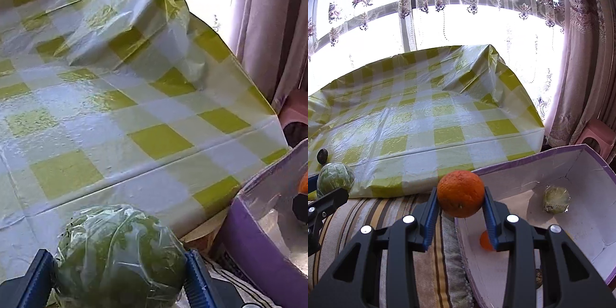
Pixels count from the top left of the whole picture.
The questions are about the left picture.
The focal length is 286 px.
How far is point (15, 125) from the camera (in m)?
0.330
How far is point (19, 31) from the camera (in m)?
0.518
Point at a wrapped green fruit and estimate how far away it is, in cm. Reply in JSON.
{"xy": [117, 272], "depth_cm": 9.1}
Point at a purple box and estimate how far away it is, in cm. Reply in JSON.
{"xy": [256, 248], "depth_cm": 22.2}
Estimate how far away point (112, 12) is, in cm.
47.1
